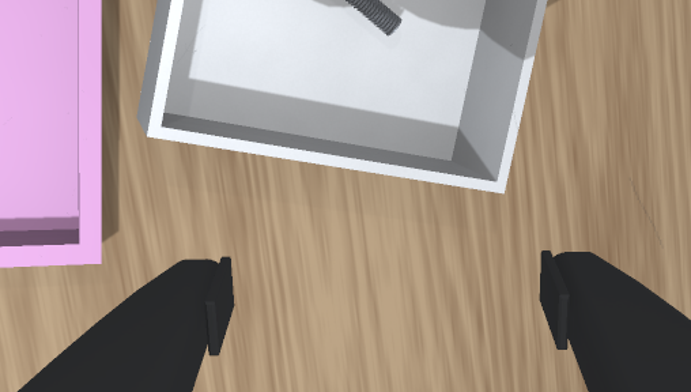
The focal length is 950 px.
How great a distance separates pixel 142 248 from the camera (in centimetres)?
33.1

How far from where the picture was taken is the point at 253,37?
12.74 inches

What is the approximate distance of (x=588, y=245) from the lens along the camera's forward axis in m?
0.38

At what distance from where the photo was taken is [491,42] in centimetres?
33.5

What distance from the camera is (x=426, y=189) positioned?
35.7 centimetres

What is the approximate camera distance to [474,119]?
1.115ft

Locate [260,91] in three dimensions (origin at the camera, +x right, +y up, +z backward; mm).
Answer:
(-29, 36, -328)

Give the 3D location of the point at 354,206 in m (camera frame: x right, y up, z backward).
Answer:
(0.003, -0.004, -0.350)

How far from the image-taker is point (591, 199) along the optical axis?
0.38 metres

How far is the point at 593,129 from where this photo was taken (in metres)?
0.37

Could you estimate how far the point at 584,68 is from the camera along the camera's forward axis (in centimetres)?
36.5
